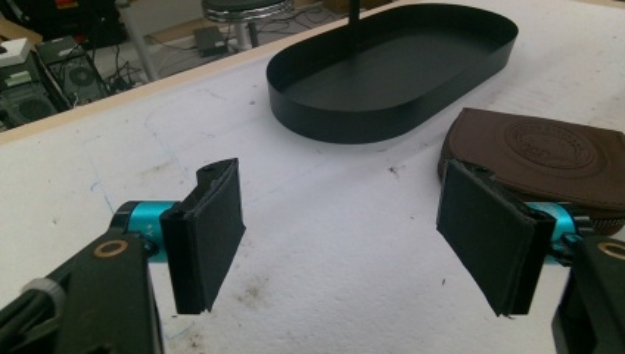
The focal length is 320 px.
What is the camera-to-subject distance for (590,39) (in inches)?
14.80

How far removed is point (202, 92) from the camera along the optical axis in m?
0.334

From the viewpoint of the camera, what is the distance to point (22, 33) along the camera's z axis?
6.192 ft

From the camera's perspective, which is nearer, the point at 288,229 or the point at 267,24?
the point at 288,229

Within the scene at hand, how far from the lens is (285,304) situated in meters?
0.162

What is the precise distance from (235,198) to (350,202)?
120 mm

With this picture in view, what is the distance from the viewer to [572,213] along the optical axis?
3.05 inches

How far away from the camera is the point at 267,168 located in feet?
0.787

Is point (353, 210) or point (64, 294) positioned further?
point (353, 210)

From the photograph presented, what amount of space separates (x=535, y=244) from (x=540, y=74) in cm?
33.4

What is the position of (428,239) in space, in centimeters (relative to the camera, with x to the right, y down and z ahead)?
(6.7, 3.6, 18.6)

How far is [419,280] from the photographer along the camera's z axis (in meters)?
0.168

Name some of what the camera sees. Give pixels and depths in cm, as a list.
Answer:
- pouch (550, 158): 18.8 cm

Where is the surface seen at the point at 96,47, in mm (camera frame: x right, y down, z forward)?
(-1475, -881, 2164)

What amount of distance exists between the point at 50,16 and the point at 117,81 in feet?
2.873

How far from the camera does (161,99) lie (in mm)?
330

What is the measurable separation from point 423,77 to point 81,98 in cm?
153.1

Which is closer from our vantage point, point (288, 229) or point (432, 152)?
point (288, 229)
